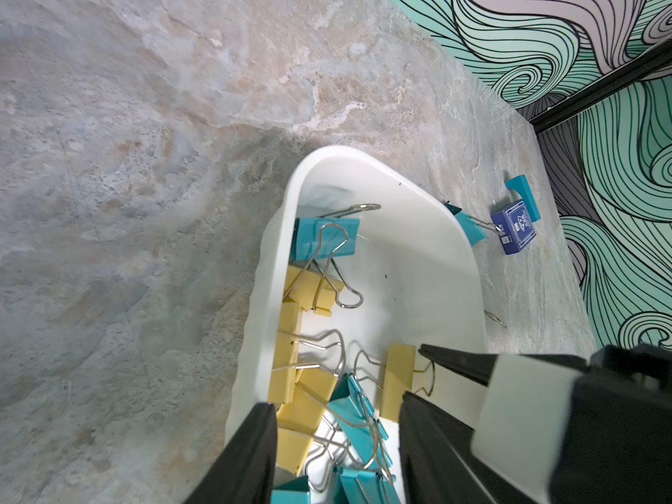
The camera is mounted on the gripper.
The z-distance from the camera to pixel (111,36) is 164 mm.
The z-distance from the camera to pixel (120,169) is 149 mm.
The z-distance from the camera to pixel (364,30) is 329 mm.
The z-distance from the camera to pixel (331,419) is 181 mm.
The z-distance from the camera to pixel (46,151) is 133 mm.
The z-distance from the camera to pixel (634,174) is 576 mm.
